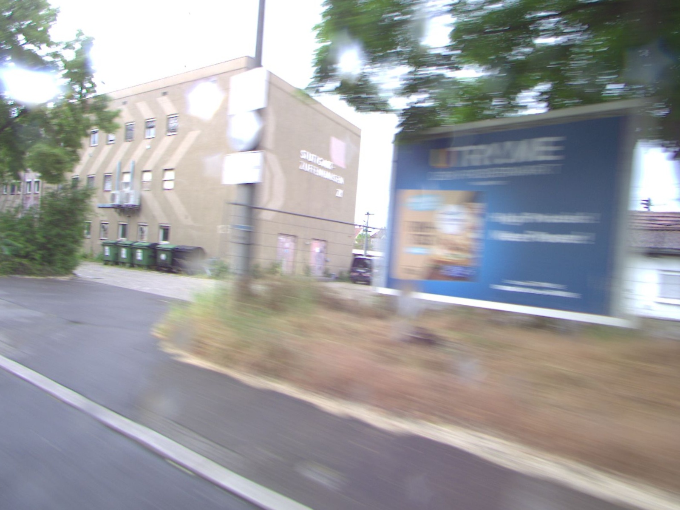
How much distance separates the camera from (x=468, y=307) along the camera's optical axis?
268 inches

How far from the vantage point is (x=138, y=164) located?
2530 cm

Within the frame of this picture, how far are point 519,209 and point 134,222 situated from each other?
24.2 meters

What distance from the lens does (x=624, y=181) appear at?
18.1 ft

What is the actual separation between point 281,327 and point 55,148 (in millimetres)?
11549

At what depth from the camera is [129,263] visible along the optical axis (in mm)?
22644

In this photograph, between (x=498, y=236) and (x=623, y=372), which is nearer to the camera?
(x=623, y=372)

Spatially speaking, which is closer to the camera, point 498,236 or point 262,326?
point 262,326

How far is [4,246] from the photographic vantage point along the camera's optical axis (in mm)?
12067

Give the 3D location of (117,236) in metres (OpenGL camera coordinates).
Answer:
(-14.13, 1.11, -26.22)

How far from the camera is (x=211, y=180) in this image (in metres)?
21.8

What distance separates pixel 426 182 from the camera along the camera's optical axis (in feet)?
23.9

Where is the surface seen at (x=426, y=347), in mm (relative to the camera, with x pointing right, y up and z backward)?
(1083, -1113, -5257)

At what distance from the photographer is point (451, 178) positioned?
7017mm

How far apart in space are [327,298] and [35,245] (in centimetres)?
1100

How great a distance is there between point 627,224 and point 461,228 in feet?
7.19

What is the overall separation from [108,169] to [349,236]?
1653 cm

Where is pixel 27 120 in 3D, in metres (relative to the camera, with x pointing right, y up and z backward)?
(-10.15, 4.19, -13.47)

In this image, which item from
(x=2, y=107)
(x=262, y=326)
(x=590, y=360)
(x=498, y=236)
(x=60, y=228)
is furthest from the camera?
(x=60, y=228)

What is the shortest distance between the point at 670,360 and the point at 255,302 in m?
5.18

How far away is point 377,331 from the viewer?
5936 mm

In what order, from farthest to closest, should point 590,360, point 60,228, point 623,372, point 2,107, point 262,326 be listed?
point 60,228, point 2,107, point 262,326, point 590,360, point 623,372

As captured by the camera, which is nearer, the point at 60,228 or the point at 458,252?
the point at 458,252
